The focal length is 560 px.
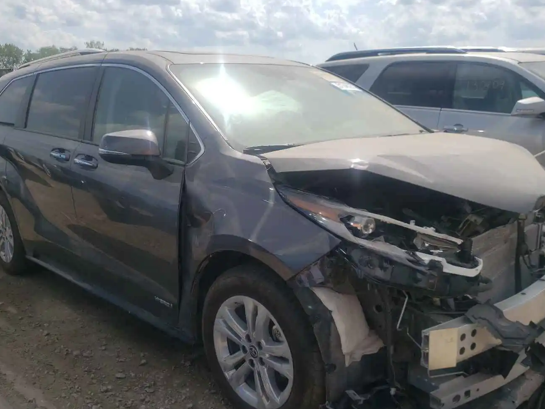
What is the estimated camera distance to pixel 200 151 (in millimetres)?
2880

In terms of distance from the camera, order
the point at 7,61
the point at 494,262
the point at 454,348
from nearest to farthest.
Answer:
the point at 454,348
the point at 494,262
the point at 7,61

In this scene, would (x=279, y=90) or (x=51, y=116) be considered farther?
(x=51, y=116)

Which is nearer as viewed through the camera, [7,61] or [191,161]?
[191,161]

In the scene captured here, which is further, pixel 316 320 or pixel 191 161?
pixel 191 161

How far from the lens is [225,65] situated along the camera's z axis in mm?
3501

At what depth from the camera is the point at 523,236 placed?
8.82 feet

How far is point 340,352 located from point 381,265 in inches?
16.6

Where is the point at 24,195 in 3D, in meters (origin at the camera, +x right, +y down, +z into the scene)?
(-1.98, -0.07, 4.42)

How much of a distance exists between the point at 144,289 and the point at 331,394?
1403 mm

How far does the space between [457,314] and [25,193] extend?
3.50 m

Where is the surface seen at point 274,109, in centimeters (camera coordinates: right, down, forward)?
(1, -55, 323)

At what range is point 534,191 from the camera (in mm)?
2469

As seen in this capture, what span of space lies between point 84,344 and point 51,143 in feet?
4.80

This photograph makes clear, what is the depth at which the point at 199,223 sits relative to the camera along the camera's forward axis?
111 inches

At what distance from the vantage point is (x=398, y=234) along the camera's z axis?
232 centimetres

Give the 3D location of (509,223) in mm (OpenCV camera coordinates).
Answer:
(1101, 87, 2604)

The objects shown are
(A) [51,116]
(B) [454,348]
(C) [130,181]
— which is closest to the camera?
(B) [454,348]

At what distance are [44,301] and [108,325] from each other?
2.60ft

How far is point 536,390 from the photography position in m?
2.44

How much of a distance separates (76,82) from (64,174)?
0.69 m

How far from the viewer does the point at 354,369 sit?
233 centimetres

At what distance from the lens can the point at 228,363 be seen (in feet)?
9.14
